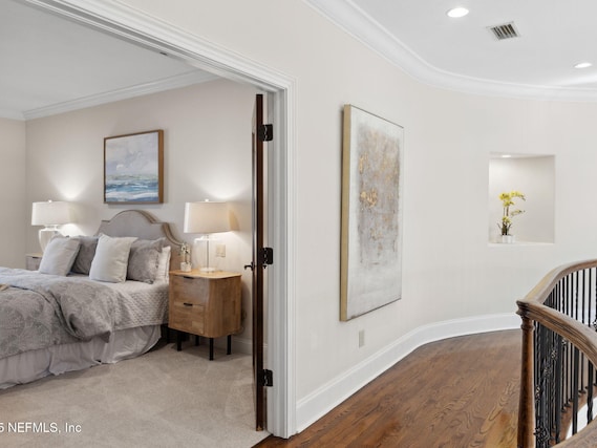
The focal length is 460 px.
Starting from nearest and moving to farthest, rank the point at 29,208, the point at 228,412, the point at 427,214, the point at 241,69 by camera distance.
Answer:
the point at 241,69 < the point at 228,412 < the point at 427,214 < the point at 29,208

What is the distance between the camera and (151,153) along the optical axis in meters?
4.99

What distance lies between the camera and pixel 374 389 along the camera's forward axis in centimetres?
339

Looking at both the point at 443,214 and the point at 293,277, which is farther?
the point at 443,214

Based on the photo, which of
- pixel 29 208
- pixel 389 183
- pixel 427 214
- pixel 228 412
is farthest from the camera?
pixel 29 208

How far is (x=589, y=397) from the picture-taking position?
183cm

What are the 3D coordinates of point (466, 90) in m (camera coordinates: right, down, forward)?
(1.83, -1.45, 4.97)

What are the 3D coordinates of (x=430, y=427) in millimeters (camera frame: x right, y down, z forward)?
(803, 1236, 2765)

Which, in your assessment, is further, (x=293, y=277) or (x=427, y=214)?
(x=427, y=214)

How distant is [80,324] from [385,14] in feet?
11.0

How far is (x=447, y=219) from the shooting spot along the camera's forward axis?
15.9 ft

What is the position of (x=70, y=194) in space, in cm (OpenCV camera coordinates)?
(-298, -39, 600)

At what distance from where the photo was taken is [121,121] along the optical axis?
5.35 meters

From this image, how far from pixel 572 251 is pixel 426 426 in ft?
12.0

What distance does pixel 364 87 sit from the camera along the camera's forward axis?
11.6 feet

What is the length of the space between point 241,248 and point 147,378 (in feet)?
4.57

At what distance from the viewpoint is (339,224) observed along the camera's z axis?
10.6 feet

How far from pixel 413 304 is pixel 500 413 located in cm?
158

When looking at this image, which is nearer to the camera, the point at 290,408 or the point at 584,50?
the point at 290,408

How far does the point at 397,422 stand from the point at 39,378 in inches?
109

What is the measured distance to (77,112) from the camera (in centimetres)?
590

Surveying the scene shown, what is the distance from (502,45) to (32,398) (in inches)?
182

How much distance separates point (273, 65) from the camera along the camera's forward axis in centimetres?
255
